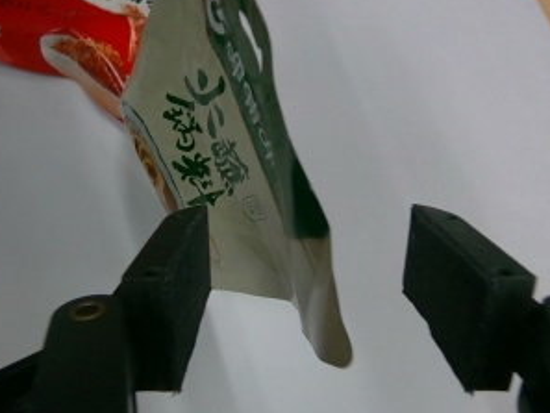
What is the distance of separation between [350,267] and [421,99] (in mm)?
149

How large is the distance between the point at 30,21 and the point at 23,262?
143 mm

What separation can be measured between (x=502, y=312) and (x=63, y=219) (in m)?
0.226

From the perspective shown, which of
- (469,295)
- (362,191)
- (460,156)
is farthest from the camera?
(460,156)

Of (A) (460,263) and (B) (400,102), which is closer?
(A) (460,263)

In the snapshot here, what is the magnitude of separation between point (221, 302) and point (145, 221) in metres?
0.066

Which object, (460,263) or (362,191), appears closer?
(460,263)

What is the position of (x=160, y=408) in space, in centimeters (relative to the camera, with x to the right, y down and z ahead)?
(-6.1, 10.7, 21.0)

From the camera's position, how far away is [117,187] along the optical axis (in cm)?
24.0

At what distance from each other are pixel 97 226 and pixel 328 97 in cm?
18.0

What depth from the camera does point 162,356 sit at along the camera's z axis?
0.070 m

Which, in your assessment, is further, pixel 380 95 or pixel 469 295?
pixel 380 95

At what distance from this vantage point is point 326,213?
26.5 centimetres

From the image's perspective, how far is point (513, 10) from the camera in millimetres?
366

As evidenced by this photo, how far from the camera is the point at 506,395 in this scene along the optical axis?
25.2 cm

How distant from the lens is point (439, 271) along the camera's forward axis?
8.7 cm

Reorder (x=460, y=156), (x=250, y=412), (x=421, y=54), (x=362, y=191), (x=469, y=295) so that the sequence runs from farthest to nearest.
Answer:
(x=421, y=54) > (x=460, y=156) > (x=362, y=191) > (x=250, y=412) > (x=469, y=295)

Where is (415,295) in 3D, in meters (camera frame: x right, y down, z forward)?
(0.034, 0.022, 0.098)

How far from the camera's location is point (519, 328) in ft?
0.239

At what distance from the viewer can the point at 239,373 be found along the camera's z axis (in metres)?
0.224

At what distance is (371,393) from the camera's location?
23.6 cm

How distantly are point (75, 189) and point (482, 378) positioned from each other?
0.228m

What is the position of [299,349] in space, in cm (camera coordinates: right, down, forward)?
(1.4, 8.4, 23.4)
